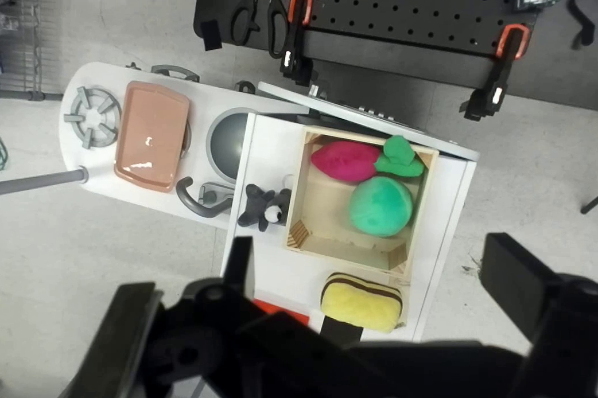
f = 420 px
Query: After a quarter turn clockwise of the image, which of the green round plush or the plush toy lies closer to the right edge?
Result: the green round plush
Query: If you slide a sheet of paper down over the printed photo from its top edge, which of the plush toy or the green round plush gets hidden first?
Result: the green round plush
